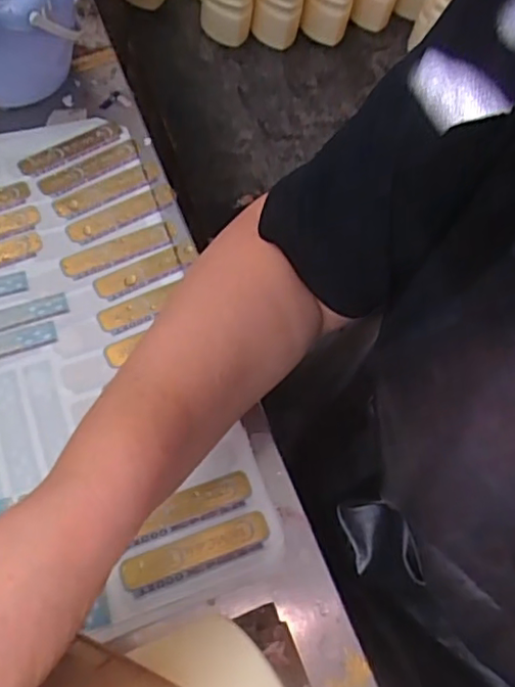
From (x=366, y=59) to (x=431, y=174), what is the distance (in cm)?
81.4

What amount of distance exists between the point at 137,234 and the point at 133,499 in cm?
29.4

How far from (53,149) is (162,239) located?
5.07 inches

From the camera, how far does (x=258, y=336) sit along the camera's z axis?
0.324 meters

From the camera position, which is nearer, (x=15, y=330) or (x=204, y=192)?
(x=15, y=330)

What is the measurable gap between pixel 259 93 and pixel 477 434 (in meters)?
0.795

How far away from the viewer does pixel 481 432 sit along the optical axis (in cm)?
27.7

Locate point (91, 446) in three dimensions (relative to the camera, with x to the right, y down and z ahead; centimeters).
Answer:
(-6.7, 4.1, 25.2)

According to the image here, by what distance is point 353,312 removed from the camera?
385 millimetres

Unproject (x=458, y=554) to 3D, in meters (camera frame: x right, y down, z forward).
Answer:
(0.096, 0.101, 0.306)

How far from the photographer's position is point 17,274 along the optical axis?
0.464 meters

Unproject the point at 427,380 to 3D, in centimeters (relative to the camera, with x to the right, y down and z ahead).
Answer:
(8.1, 1.8, 30.5)

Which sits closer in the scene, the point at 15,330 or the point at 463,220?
the point at 463,220

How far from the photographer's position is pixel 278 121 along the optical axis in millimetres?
928

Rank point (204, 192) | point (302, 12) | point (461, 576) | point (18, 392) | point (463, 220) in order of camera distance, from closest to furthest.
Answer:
point (463, 220) → point (461, 576) → point (18, 392) → point (204, 192) → point (302, 12)

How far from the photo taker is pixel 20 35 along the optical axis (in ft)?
1.461

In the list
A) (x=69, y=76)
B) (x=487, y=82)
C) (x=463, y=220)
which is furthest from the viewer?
(x=69, y=76)

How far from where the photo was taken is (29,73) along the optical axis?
0.500m

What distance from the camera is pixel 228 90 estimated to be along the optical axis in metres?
0.919

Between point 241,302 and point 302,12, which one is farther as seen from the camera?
point 302,12

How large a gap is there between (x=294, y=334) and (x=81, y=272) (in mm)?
198

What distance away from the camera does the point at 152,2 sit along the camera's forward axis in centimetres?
104.7

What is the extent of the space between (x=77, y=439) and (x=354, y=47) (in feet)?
3.106
